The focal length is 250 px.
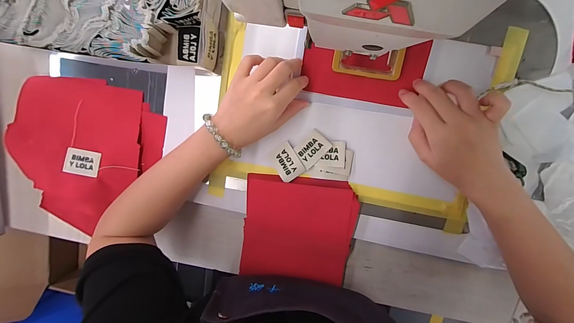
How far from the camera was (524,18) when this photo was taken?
0.298 metres

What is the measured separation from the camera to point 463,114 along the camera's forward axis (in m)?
0.268

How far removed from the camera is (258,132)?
0.298m

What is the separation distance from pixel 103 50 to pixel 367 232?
1.392 feet

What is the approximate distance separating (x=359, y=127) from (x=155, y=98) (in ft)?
0.936

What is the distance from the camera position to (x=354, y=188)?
352 millimetres

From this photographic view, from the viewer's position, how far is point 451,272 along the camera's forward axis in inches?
14.83

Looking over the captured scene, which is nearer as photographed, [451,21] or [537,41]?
[451,21]

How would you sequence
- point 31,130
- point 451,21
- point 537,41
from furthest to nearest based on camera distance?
point 31,130, point 537,41, point 451,21

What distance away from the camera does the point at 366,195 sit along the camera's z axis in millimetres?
351

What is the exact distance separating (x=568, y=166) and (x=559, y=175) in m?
0.014

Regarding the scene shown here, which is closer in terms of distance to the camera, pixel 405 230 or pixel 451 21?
pixel 451 21

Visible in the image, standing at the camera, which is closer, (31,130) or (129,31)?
(129,31)

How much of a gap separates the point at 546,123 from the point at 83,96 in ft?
1.998

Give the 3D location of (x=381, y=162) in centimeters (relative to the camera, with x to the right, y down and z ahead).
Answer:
(12.5, 0.1, 33.8)

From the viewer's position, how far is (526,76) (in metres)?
0.308

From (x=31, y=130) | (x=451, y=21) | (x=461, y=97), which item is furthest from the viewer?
(x=31, y=130)

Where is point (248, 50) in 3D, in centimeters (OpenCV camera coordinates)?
(-5.0, -14.5, 33.3)

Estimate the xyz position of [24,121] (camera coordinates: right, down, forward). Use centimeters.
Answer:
(-38.0, -5.8, 36.8)

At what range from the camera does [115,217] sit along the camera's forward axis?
31.8cm

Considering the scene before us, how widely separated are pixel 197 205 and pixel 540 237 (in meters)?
0.426

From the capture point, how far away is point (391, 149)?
0.330 meters

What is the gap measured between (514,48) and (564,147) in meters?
0.134
